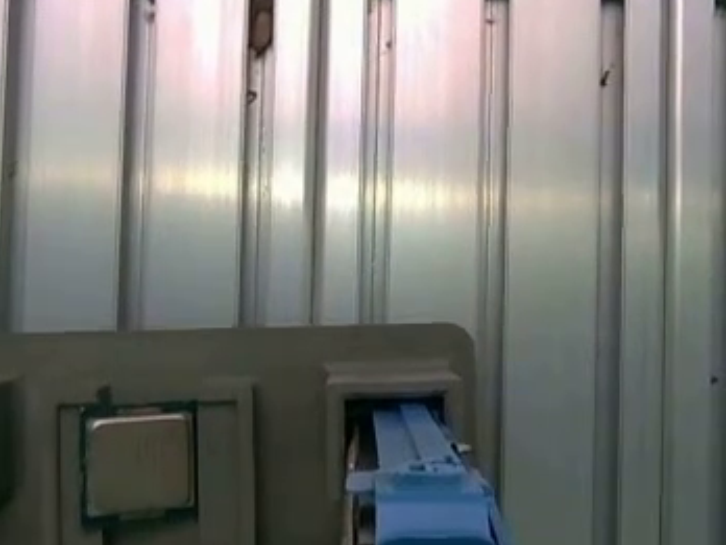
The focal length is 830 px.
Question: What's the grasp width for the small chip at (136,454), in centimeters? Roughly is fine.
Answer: 3 cm

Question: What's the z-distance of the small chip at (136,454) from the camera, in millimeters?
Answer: 254 mm

